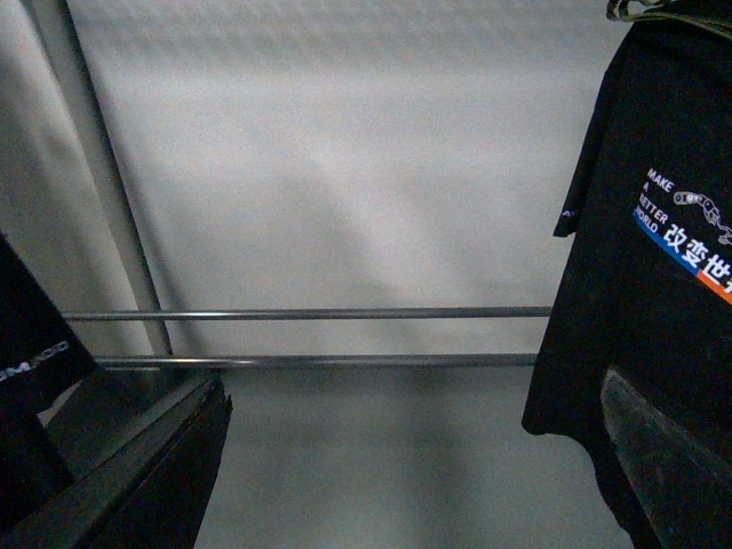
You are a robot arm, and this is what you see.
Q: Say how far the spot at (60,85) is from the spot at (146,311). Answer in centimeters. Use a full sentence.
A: The Euclidean distance from the spot at (60,85) to the spot at (146,311) measures 62.8 cm.
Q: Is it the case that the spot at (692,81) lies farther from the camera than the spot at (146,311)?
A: No
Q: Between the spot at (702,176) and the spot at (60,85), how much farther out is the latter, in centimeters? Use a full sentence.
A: In this image, the spot at (60,85) is behind the spot at (702,176) by roughly 62.2 cm.
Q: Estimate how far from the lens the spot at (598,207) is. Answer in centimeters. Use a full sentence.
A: From where the picture was taken, the spot at (598,207) is about 67.1 cm away.
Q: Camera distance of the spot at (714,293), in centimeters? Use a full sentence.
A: The spot at (714,293) appears at a camera distance of 52.1 cm.
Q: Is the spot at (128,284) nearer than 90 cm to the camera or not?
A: No
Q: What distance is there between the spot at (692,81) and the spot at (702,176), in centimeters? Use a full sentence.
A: Measured in 3D, the distance from the spot at (692,81) to the spot at (702,176) is 11.4 cm.
